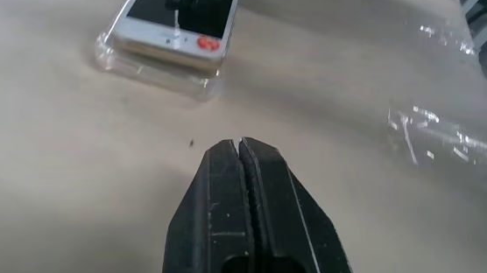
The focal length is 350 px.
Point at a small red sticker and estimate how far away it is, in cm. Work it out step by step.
Pixel: (208, 44)
Edges: (197, 40), (219, 47)
Span in the image = √((219 − 197)² + (47 − 40)²) = 23 px
Actual span ≈ 1.1 cm
Distance from the camera = focal length × actual span / span in the image = 350 × 1.1 / 23 = 16.7 cm
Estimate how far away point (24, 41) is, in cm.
15.9
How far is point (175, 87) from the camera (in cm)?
15.9
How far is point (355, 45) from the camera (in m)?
0.213
